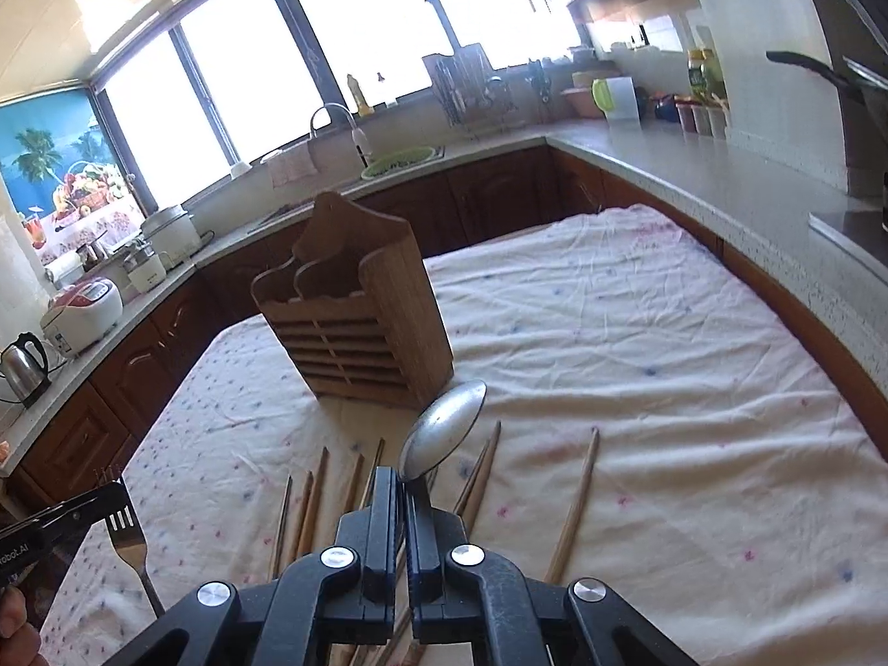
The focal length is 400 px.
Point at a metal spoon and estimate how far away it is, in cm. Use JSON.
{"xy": [444, 422], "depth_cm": 11.1}
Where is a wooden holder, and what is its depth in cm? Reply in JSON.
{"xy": [351, 309], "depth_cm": 28.9}
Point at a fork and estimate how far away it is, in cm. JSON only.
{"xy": [125, 528], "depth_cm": 19.6}
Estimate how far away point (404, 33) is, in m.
1.381
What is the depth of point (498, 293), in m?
0.436
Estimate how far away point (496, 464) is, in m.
0.261
